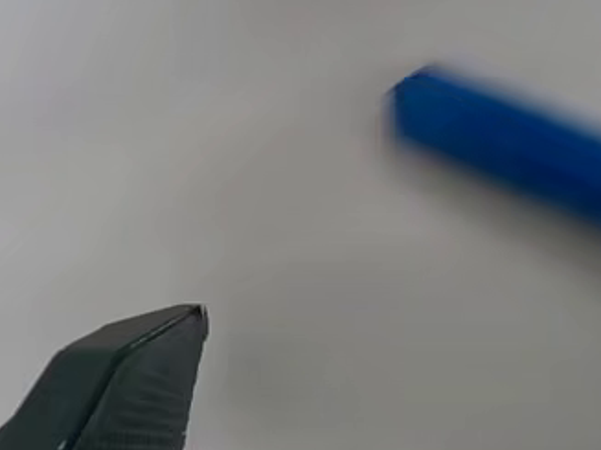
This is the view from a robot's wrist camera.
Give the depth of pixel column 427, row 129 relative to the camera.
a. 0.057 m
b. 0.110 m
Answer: b
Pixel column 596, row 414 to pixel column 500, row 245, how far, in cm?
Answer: 2.8 cm
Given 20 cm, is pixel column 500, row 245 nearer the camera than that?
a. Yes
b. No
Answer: a
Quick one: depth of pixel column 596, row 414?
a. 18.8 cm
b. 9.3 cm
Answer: b
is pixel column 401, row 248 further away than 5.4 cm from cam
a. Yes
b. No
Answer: a
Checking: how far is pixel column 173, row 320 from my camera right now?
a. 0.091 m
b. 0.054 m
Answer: a
